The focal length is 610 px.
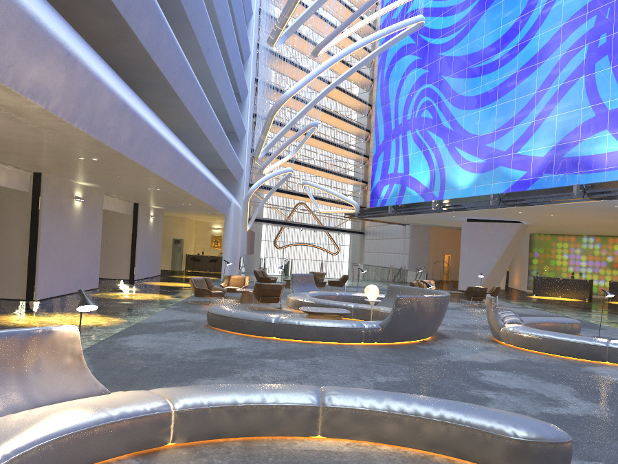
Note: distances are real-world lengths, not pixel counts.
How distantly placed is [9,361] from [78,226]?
50.4 ft

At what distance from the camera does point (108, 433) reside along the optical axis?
184 inches

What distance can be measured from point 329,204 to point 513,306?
34.5m

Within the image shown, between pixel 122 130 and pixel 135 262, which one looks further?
pixel 135 262

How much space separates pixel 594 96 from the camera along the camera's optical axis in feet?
78.1

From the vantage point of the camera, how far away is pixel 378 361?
393 inches

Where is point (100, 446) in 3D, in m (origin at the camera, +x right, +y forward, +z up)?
(-1.59, 4.62, -1.63)

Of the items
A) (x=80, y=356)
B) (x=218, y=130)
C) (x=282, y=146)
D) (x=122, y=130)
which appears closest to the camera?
(x=80, y=356)

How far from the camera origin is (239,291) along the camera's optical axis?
19.1m

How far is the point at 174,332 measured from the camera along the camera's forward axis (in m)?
12.0

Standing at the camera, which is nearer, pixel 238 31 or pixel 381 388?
pixel 381 388

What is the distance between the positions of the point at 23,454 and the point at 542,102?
2665cm

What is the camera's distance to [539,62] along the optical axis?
27032 mm

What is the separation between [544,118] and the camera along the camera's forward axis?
1042 inches

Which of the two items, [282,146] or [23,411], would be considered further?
[282,146]

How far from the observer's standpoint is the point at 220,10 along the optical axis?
2526 cm

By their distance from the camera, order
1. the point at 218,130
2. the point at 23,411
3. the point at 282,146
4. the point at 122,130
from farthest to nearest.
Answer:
the point at 282,146, the point at 218,130, the point at 122,130, the point at 23,411

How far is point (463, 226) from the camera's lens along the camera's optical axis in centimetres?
3480

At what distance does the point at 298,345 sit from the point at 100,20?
28.9 ft

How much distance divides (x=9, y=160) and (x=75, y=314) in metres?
3.93

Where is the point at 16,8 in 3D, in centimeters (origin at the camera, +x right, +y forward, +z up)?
(-311, 658, 237)

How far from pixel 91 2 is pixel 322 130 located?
41.5m

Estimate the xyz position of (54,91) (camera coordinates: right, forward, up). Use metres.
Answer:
(-3.42, 8.27, 1.89)
